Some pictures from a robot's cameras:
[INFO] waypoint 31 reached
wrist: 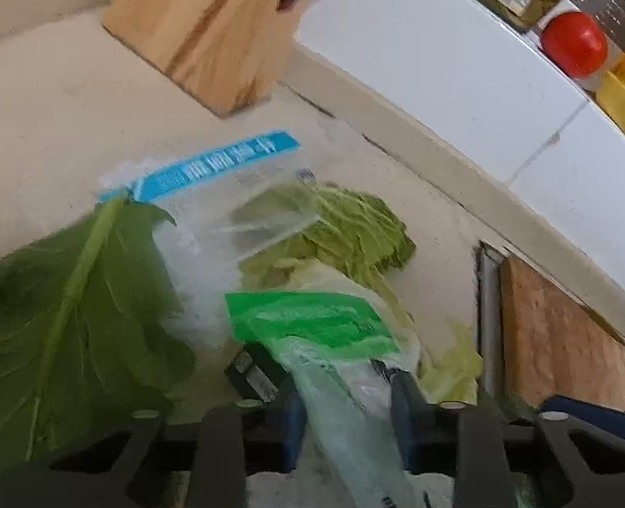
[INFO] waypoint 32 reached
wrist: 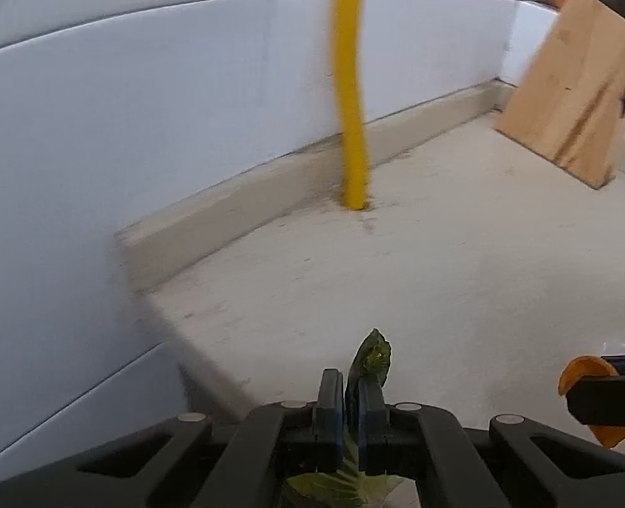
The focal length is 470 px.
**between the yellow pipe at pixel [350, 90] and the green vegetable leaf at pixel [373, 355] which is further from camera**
the yellow pipe

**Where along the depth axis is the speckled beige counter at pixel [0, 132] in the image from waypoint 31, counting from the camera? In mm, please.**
231 mm

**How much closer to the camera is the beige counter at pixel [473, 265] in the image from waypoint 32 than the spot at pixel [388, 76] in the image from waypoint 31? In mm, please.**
73 mm

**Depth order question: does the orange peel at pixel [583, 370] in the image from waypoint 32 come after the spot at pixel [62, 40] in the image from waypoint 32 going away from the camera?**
no

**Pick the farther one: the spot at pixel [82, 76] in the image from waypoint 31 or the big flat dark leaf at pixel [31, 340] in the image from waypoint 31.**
the spot at pixel [82, 76] in the image from waypoint 31

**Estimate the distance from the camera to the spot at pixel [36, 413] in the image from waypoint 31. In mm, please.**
154 mm

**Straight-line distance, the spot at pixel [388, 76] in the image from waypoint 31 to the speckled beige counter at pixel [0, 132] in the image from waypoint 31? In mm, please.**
333 mm

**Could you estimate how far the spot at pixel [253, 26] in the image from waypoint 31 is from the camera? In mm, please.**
304 mm

